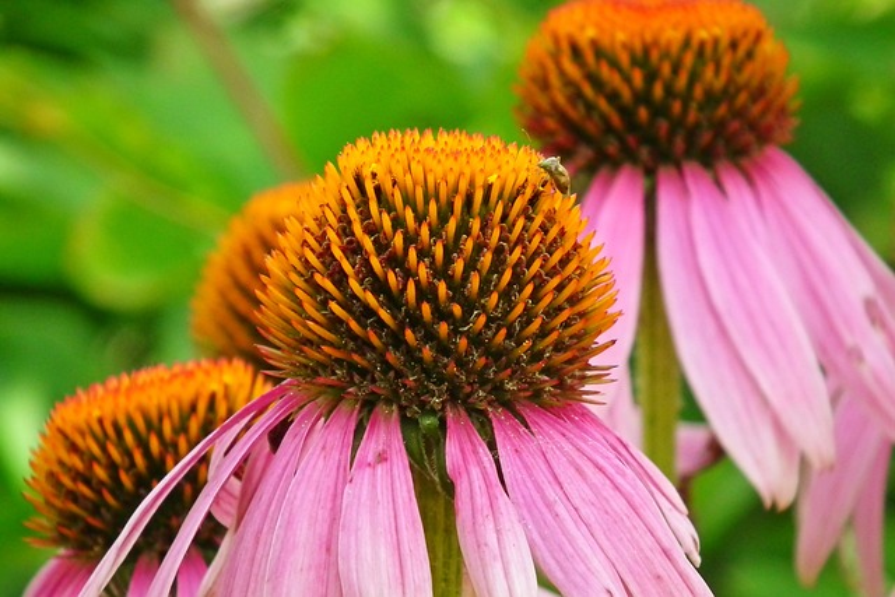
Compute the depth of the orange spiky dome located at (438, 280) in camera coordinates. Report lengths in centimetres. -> 19.0
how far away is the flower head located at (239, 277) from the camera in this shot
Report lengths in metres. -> 0.265
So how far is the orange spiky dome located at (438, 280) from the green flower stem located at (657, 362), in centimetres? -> 5.4
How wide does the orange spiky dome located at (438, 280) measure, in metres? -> 0.031
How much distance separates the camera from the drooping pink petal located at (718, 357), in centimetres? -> 22.5
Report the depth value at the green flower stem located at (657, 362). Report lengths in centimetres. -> 23.7
